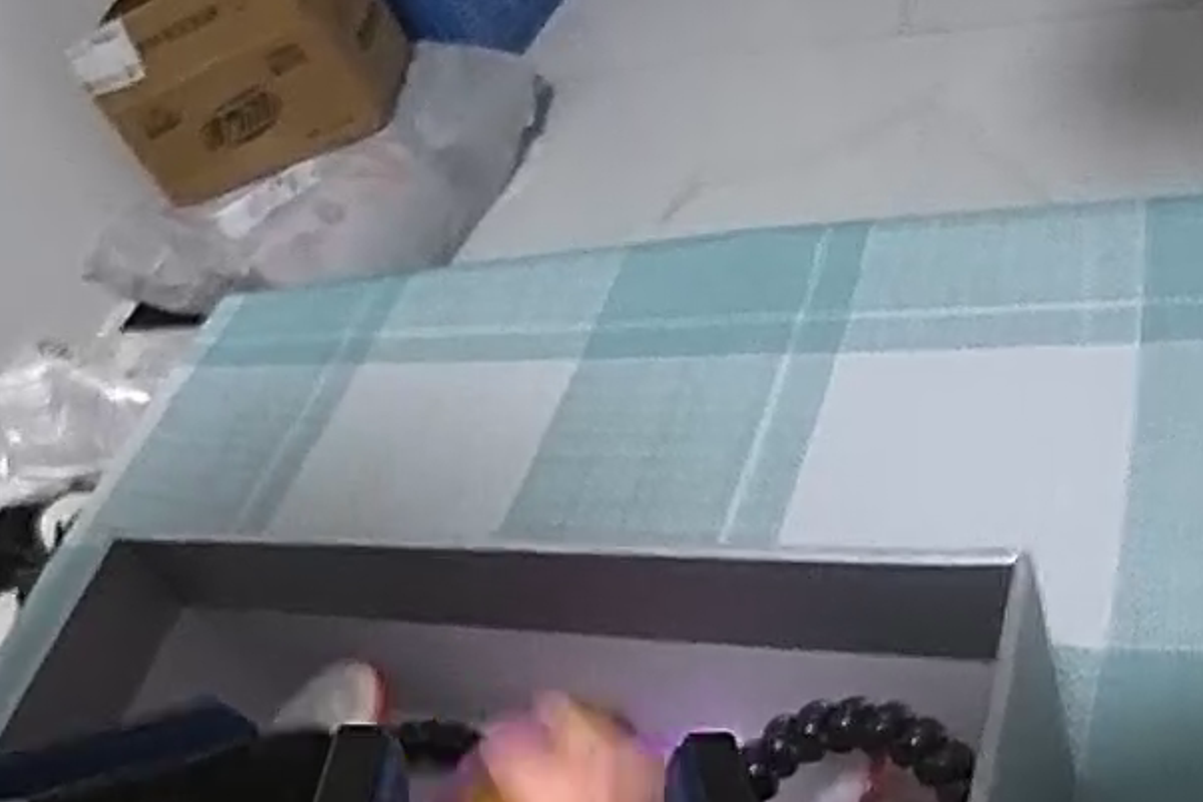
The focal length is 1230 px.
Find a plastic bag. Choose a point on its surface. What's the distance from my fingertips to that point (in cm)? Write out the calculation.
Where the fingertips would meet: pixel (542, 786), depth ≈ 12.9 cm
Plastic bag: pixel (388, 202), depth ≈ 111.2 cm
Forward = object depth − fingertip depth = 111.2 − 12.9 = 98.3 cm
Right of the fingertips ≈ -13.4 cm
Down from the fingertips ≈ -26.1 cm
Distance = √(forward² + right² + down²) = √(98.3² + (-13.4)² + (-26.1)²) = 102.6 cm
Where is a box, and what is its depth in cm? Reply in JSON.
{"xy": [244, 48], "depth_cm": 109.1}
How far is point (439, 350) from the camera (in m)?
0.346
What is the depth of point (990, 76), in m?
1.013
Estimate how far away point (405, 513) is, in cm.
30.8
